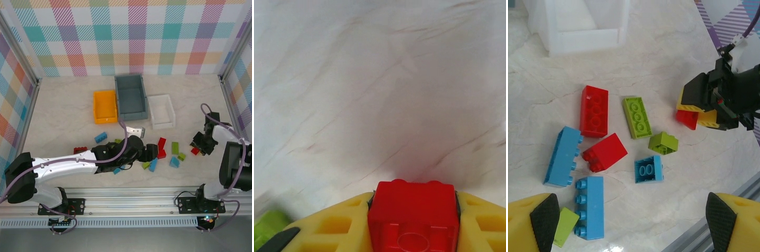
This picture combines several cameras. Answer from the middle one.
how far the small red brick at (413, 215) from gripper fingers The fingertips are 0.8 in from the small red brick at (413, 215).
